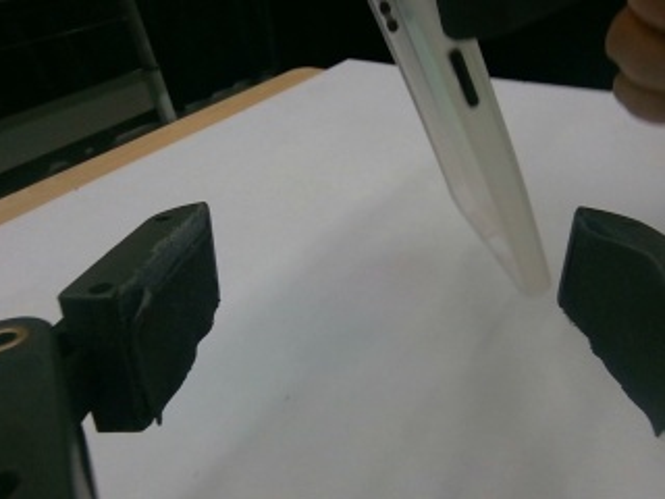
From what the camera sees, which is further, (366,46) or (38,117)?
(38,117)

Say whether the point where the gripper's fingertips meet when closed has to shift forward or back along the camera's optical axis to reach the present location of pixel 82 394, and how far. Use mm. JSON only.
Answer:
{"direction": "back", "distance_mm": 39}

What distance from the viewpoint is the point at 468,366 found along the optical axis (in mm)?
221

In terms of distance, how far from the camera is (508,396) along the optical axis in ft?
0.678

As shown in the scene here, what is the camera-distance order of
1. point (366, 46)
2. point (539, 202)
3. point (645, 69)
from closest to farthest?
point (645, 69)
point (539, 202)
point (366, 46)

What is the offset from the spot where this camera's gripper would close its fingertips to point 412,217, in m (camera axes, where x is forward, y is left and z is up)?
(0.214, -0.042, 0.025)

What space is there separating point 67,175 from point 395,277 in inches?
15.46

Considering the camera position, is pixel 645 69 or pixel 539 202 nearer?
pixel 645 69

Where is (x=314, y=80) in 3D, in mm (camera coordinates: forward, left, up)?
(583, 22, 218)

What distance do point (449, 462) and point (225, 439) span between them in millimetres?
100

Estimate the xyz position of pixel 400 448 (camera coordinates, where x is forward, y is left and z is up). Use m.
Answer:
(0.194, -0.030, -0.086)

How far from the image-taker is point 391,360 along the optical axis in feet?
0.754

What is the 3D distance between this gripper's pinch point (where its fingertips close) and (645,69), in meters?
0.118

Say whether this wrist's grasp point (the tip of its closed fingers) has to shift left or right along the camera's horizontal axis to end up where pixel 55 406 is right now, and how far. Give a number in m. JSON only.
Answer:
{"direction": "left", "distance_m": 0.050}

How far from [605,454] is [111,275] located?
0.200 meters

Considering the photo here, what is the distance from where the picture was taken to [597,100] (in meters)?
0.439

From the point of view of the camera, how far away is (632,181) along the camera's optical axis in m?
0.327

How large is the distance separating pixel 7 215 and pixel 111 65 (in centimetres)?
166.1

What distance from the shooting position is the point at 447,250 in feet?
0.957

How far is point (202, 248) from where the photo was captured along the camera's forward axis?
0.098 meters

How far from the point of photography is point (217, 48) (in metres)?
2.391

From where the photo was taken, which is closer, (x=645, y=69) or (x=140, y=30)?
(x=645, y=69)

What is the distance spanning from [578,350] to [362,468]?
4.87 inches

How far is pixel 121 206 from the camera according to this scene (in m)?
0.383

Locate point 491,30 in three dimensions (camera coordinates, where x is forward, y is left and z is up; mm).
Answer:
(91, -33, 45)

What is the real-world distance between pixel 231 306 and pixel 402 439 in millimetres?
130

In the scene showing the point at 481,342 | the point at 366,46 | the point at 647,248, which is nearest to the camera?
the point at 647,248
